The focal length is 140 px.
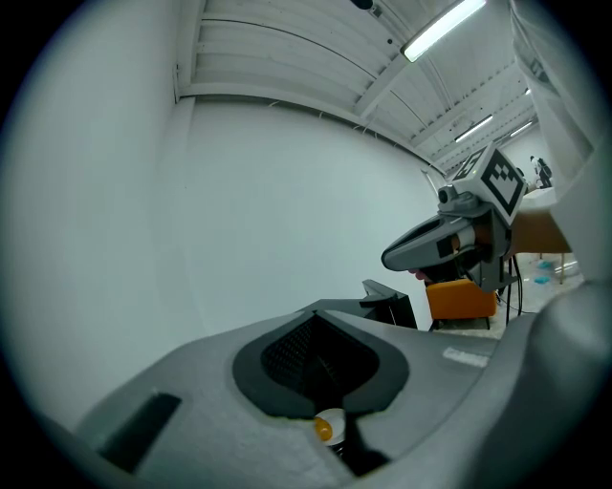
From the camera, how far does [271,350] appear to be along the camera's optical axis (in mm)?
64

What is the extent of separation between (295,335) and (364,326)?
0.045m

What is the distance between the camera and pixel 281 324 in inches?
3.36

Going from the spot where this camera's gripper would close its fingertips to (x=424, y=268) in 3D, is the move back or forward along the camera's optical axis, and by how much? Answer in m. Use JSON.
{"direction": "forward", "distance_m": 0.056}

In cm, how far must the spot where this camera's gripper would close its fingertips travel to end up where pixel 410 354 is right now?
7.4

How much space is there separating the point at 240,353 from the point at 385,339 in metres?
0.074

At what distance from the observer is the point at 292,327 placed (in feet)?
0.274

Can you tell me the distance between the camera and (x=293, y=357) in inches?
3.19

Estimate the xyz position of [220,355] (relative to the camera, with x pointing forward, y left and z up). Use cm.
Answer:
(5.0, 4.0, -5.2)

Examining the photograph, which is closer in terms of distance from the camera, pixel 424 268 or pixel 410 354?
pixel 410 354

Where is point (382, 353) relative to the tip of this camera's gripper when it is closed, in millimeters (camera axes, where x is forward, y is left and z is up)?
(-56, -27, 1)

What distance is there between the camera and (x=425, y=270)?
0.542 ft

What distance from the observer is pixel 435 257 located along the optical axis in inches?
4.99

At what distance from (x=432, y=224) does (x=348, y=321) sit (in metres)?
0.194

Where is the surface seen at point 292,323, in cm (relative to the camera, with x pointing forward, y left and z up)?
(8.8, 1.1, -5.3)

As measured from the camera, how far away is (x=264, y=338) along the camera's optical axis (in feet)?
0.223

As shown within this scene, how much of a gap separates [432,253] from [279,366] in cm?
17.4

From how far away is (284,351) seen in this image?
0.073 meters

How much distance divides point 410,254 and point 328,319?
12.0 centimetres

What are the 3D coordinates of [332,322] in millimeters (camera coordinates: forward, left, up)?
(89, -16, -53)

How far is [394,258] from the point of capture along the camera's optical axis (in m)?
0.155

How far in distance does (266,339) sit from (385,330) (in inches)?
2.68
